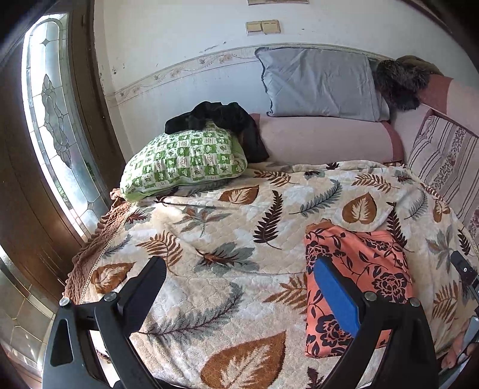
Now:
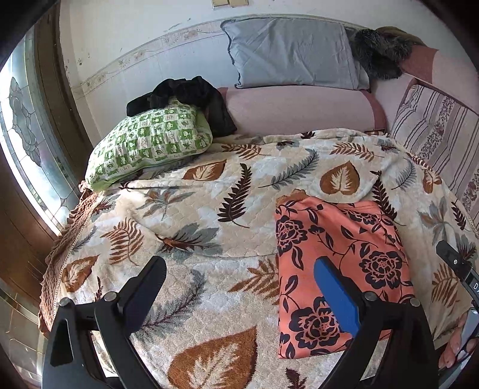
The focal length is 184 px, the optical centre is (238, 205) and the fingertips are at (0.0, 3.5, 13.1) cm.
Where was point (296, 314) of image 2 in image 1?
[321, 319]
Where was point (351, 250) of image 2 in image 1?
[366, 271]
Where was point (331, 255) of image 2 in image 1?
[350, 274]
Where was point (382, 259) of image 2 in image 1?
[390, 279]
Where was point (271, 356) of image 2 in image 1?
[297, 357]
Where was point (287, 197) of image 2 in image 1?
[316, 225]
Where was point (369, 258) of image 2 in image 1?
[380, 278]
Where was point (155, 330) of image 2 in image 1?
[193, 333]
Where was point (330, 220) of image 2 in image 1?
[350, 246]
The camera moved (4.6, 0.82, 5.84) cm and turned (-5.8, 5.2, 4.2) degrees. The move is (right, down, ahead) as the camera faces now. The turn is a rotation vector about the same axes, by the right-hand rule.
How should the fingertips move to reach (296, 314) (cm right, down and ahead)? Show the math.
Match in image 1: (321, 319)
Lens distortion: too large to triangulate
Estimated depth ≈ 18.6 cm
Right of the camera ≈ 6.9 cm
Down from the camera ≈ 13.0 cm
From the fingertips = (right, down, depth) − fingertips = (6.9, 13.0, 18.6) − (0.0, 3.5, 13.1) = (6.9, 9.5, 5.5) cm
Would closing now pinch that exact spot? no
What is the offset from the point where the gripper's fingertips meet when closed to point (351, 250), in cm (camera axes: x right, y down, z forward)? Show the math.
Match in image 1: (366, 271)
Lens distortion: too large to triangulate
Estimated depth ≈ 23.7 cm
Right of the camera ≈ 17.1 cm
Down from the camera ≈ 6.9 cm
From the fingertips = (right, down, depth) − fingertips = (17.1, 6.9, 23.7) − (0.0, 3.5, 13.1) = (17.1, 3.4, 10.6) cm
Would closing now pinch that exact spot? no
